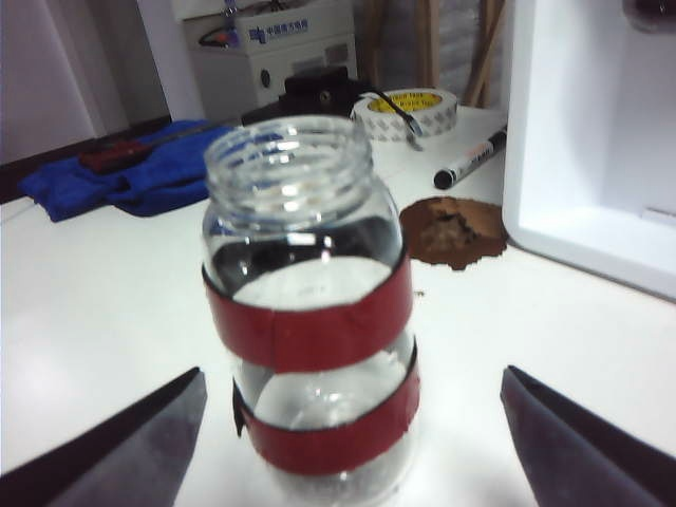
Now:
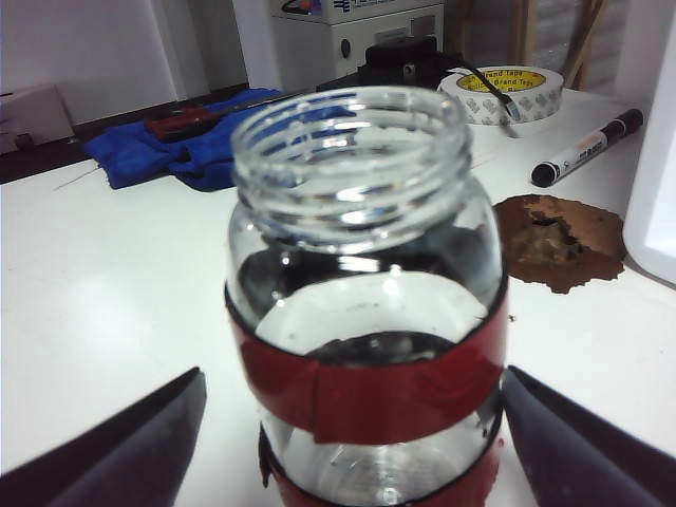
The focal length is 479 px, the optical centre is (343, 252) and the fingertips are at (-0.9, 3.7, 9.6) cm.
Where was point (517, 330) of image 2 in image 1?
[426, 302]
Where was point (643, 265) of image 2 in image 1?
[520, 242]
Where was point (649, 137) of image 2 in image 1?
[509, 138]
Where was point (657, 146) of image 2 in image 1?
[516, 143]
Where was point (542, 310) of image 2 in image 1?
[445, 285]
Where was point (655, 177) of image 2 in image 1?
[515, 170]
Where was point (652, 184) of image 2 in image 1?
[514, 175]
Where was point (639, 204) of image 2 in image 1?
[510, 193]
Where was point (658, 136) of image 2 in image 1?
[512, 136]
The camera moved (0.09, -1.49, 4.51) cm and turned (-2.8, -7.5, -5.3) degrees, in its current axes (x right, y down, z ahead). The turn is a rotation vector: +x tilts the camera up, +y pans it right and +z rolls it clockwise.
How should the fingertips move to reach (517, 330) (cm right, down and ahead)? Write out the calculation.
Match in image 1: (426, 302)
Lens distortion: small
Corrected for the turn = (426, 302) rotated by (2.8, 7.5, 5.3) degrees = (488, 290)
Shift in y = 290 − 330 = -40 px
Pixels from centre = 290 − 252 = 38 px
Depth = (focal length × move down − pixels from centre × move ahead) ÷ shift = (479 × (-1.49) − 38 × 4.51) ÷ (-40) = (-713.71 − 171.38) ÷ (-40) = -885.09 ÷ (-40) = 22.1 cm
Right of the camera = (x − centre x) × depth ÷ focal length = (517 − 343) × 22.1 ÷ 479 = 8.0 cm
Down from the camera = (y − centre y) × depth ÷ focal length = (330 − 252) × 22.1 ÷ 479 = 3.6 cm
Offset = (right, down, depth) − fingertips = (8.0, 3.6, 22.1) − (-0.9, 3.7, 9.6) = (8.9, -0.1, 12.5) cm
Between the fingers? no
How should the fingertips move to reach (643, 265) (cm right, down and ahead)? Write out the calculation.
Match in image 1: (520, 242)
Lens distortion: small
Corrected for the turn = (520, 242) rotated by (2.8, 7.5, 5.3) degrees = (597, 238)
Shift in x = 597 − 643 = -46 px
Pixels from centre = 597 − 343 = 254 px
Depth = (focal length × move right − pixels from centre × move ahead) ÷ shift = (479 × 0.09 − 254 × 4.51) ÷ (-46) = (43.11 − 1145.54) ÷ (-46) = -1102.43 ÷ (-46) = 24.0 cm
Right of the camera = (x − centre x) × depth ÷ focal length = (643 − 343) × 24.0 ÷ 479 = 15.0 cm
Down from the camera = (y − centre y) × depth ÷ focal length = (265 − 252) × 24.0 ÷ 479 = 0.7 cm
Offset = (right, down, depth) − fingertips = (15.0, 0.7, 24.0) − (-0.9, 3.7, 9.6) = (15.9, -3.0, 14.4) cm
Between the fingers? no
